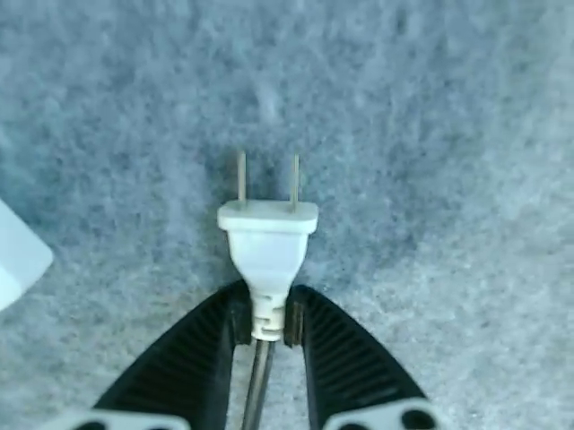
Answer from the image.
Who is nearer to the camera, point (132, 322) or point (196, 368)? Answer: point (196, 368)
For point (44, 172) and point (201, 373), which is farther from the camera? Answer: point (44, 172)
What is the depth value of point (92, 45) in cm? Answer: 10.4 cm
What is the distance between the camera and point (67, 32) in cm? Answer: 10.3 cm
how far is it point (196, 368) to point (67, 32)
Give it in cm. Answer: 8.9 cm
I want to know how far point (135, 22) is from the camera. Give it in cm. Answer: 10.3 cm
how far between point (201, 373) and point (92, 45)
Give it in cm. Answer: 8.6 cm
